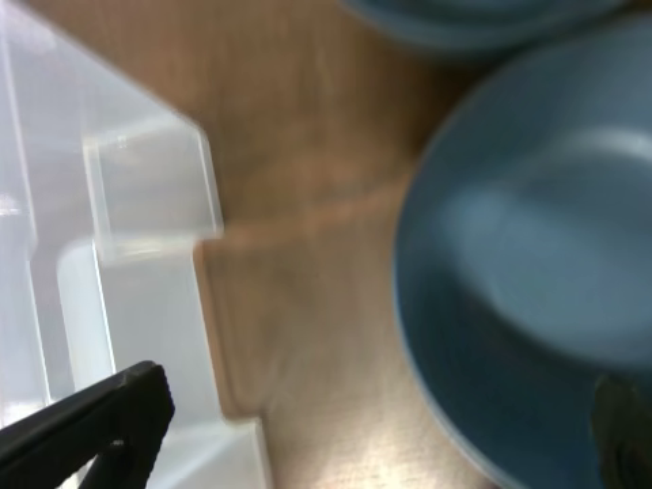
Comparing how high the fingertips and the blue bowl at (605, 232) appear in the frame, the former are lower.
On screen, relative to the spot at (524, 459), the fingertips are higher.
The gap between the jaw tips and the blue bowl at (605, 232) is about 15.7 cm.
